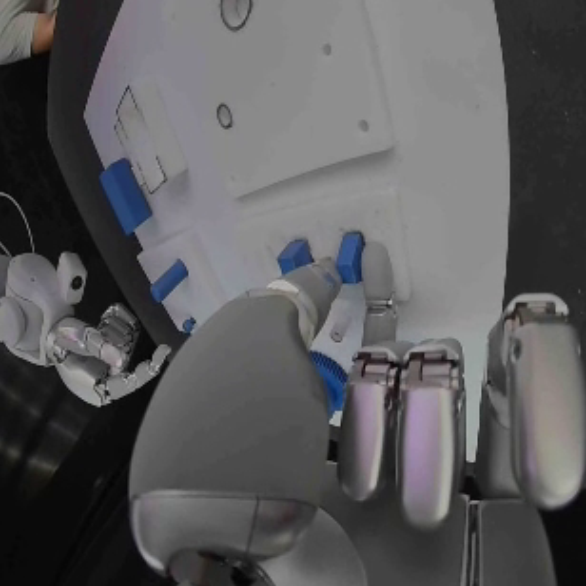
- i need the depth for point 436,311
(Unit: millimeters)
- I'd say 129 mm.
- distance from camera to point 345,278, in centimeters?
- It's roughly 12.2 cm from the lens.
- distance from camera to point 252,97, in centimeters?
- Looks like 11.7 cm.
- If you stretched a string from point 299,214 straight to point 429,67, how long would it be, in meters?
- Close to 0.087 m.
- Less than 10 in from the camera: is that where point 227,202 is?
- yes
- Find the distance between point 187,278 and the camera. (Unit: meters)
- Roughly 0.246 m.
